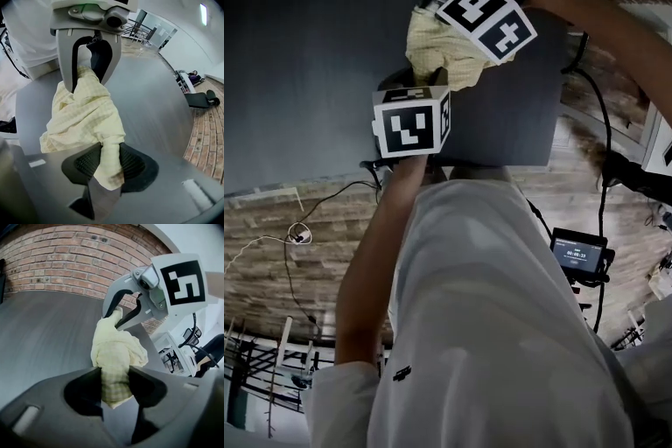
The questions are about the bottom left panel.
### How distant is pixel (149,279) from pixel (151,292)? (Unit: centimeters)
2.8 cm

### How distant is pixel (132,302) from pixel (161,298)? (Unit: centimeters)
58.3 cm

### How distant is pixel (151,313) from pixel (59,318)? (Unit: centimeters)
33.9 cm

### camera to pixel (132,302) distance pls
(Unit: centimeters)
58.9 cm

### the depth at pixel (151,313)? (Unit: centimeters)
11.3 cm

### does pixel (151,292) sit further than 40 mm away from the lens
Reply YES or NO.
YES

